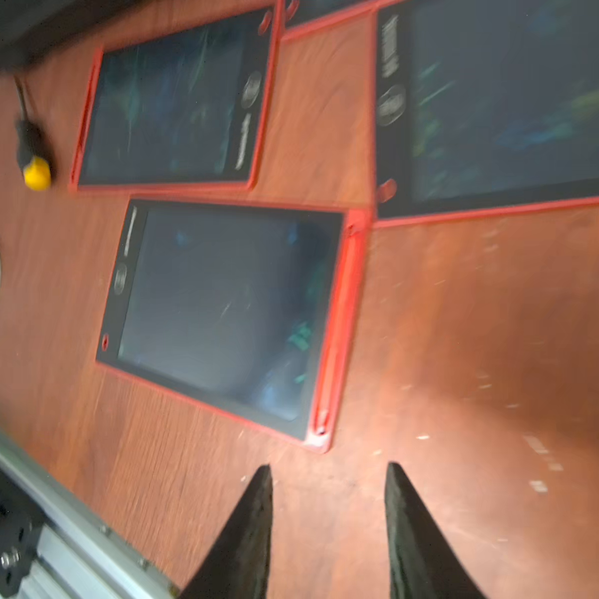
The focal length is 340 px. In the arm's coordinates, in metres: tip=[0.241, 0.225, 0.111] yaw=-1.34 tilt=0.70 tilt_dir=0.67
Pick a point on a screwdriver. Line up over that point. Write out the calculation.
Screwdriver: pixel (33, 158)
Going straight down, the gripper lands at: (398, 422)
Gap right in the image ≈ -0.356 m
Gap up in the image ≈ 0.213 m
Image right, in the arm's axes = (cos(yaw), sin(yaw)) = (cos(-1.34), sin(-1.34)) = (0.229, -0.973)
Image up, in the arm's axes = (-sin(yaw), cos(yaw)) = (0.973, 0.229)
Move = gap right * image right + gap up * image up = -0.356 * (0.229, -0.973) + 0.213 * (0.973, 0.229) = (0.126, 0.395) m
Goal = tip + move = (0.241, 0.225) + (0.126, 0.395) = (0.367, 0.620) m
Distance to move = sqrt(0.126^2 + 0.395^2) = 0.415 m
Already lined up (within 0.02 m)? 0.415 >= 0.02, so no
